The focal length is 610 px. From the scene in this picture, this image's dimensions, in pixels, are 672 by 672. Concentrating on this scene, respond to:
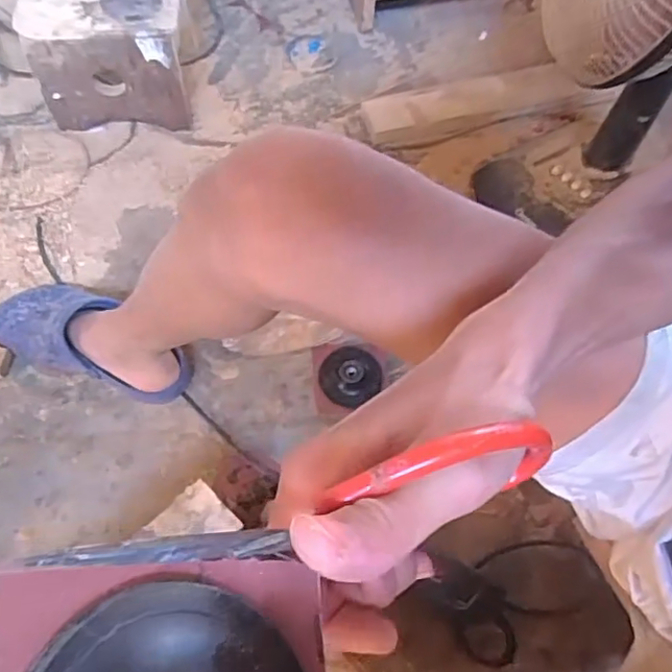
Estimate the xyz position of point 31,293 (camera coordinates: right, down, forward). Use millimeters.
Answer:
(-417, -56, 792)

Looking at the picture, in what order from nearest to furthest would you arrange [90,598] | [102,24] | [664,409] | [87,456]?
[90,598], [664,409], [87,456], [102,24]

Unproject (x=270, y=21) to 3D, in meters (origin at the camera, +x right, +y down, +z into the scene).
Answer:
(-0.130, -0.593, 1.145)

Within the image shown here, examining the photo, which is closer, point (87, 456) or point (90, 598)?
point (90, 598)

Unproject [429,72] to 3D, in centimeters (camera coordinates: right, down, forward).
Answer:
(15.7, -46.0, 108.4)

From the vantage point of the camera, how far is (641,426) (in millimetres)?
408

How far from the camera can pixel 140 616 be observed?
157 mm

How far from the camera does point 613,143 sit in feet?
2.872

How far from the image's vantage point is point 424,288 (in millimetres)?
316

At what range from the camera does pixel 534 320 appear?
26.5cm

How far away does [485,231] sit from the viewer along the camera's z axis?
343 mm

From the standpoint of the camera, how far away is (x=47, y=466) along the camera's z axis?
0.731 metres

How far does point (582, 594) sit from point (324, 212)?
614 mm

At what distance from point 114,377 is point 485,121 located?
0.724 meters

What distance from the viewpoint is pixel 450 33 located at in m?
1.139

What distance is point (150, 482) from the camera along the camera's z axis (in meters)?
0.743

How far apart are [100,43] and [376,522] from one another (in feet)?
2.893

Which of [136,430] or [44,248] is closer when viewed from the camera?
[136,430]

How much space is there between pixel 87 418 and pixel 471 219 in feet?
1.998

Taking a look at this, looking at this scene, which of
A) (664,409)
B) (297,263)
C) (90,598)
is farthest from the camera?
(664,409)

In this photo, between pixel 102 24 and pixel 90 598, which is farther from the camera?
pixel 102 24

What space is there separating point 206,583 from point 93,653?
0.038 metres

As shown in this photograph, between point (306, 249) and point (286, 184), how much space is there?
0.035m
